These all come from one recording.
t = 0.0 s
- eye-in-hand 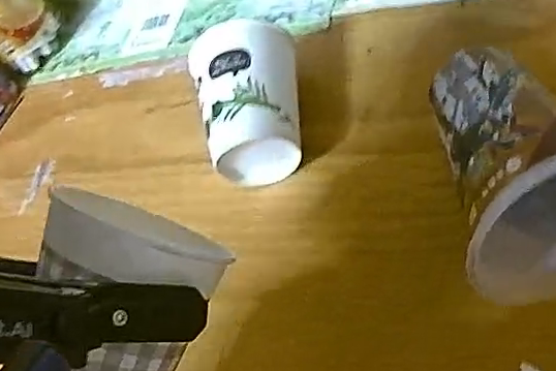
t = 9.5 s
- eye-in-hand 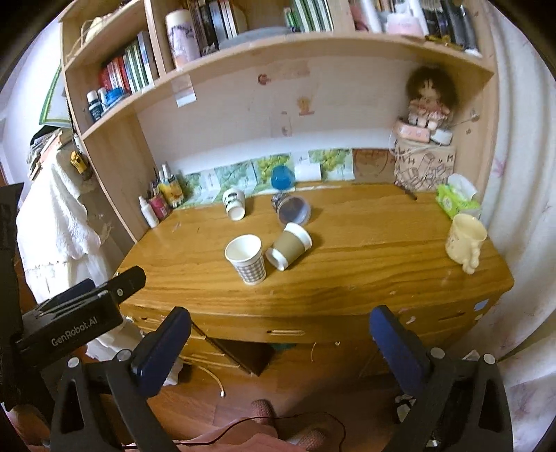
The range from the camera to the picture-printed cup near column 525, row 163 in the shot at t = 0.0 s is 24.0 cm.
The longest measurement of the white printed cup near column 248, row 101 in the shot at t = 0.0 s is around 10.4 cm.
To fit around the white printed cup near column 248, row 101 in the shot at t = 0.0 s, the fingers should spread 5.9 cm.
